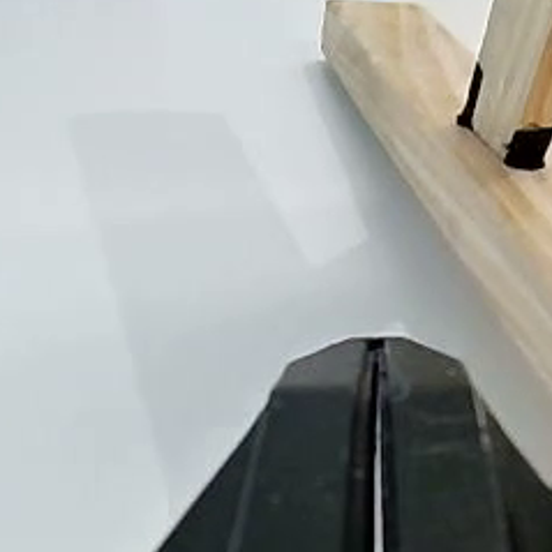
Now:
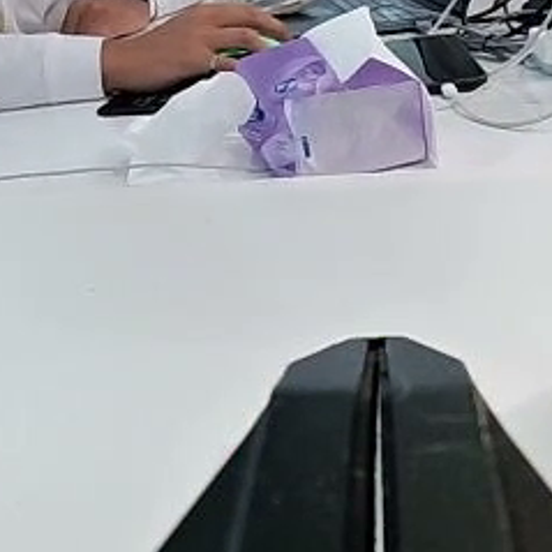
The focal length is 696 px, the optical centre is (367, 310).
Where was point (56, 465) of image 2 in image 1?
out of view
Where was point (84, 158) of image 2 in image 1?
out of view
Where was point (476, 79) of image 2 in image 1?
out of view
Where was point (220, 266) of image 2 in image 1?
out of view
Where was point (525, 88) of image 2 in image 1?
out of view
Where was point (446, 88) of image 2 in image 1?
out of view
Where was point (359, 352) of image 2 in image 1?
on the gripper
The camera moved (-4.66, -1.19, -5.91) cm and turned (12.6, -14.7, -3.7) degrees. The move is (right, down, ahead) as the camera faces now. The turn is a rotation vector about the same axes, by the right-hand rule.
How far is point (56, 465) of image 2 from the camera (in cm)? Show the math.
Same point in image 1: out of view, so can't triangulate
Estimated depth ≈ 23.4 cm
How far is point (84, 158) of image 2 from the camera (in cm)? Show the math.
Same point in image 1: out of view, so can't triangulate
Estimated depth ≈ 52.3 cm
